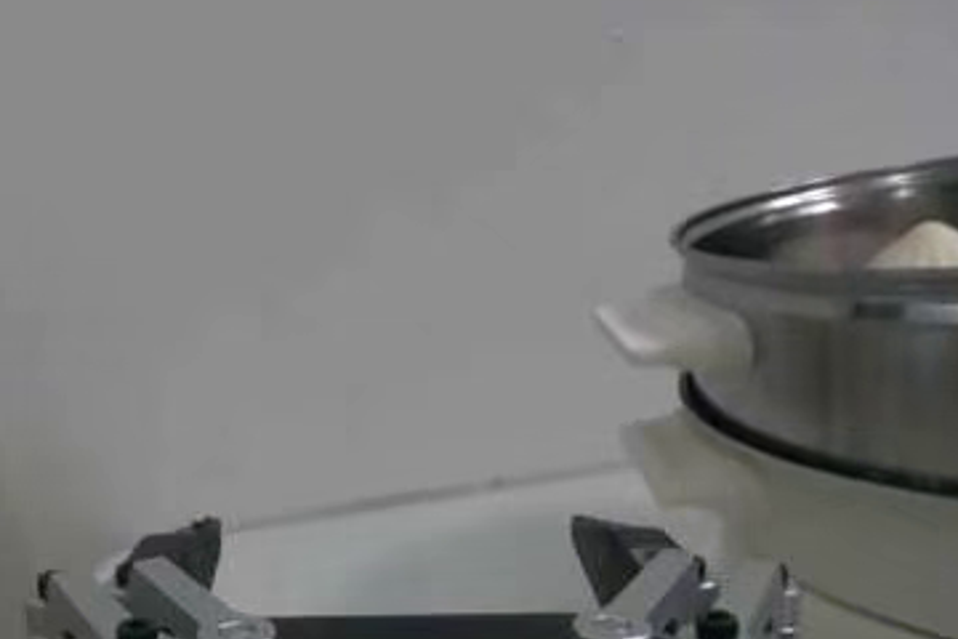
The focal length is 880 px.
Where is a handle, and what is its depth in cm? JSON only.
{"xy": [685, 334], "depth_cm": 33.1}
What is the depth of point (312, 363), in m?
0.676
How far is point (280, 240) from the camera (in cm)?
65.5
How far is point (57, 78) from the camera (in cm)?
62.7
